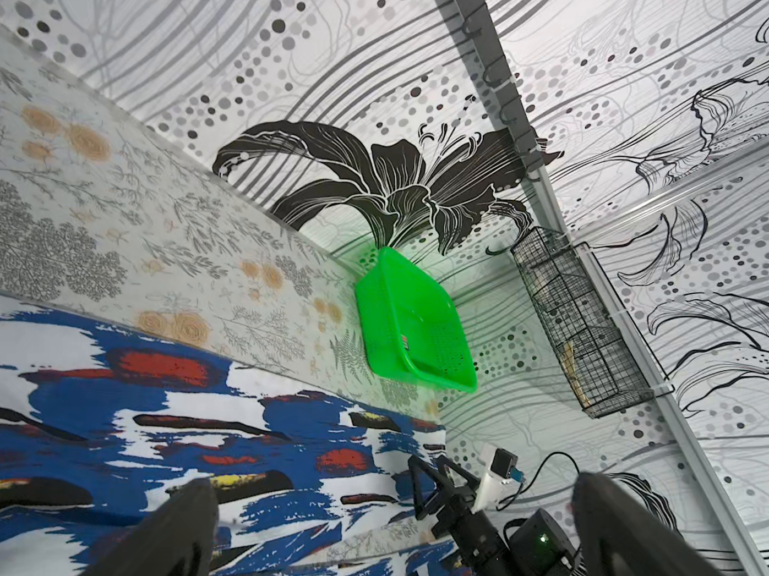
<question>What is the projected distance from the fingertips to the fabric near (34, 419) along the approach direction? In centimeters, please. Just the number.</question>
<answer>14.3</answer>
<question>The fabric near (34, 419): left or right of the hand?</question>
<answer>left</answer>
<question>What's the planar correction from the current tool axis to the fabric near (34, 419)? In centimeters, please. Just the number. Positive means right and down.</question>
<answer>[-26.9, 12.6]</answer>
